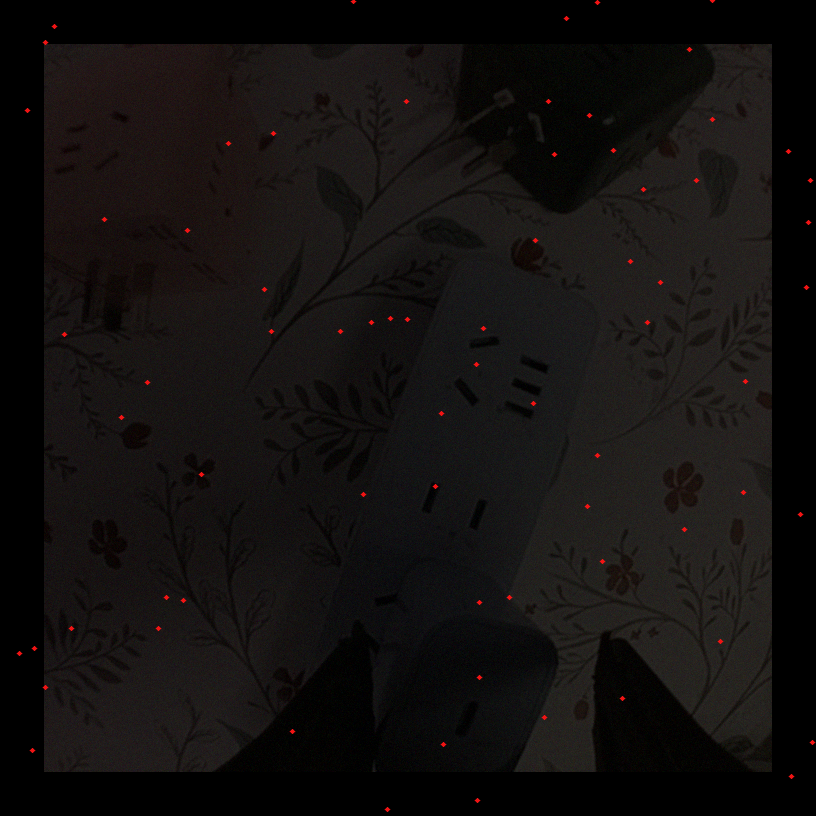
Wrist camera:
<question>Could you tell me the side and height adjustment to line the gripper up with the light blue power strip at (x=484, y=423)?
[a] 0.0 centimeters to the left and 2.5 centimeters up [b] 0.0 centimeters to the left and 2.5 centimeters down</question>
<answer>[a]</answer>
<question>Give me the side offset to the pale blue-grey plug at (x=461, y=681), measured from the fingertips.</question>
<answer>0.4 centimeters to the left</answer>
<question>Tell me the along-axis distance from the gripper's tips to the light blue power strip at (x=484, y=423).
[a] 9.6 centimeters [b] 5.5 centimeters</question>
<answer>[b]</answer>
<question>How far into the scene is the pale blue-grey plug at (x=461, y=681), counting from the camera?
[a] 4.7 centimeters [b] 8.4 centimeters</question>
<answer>[b]</answer>
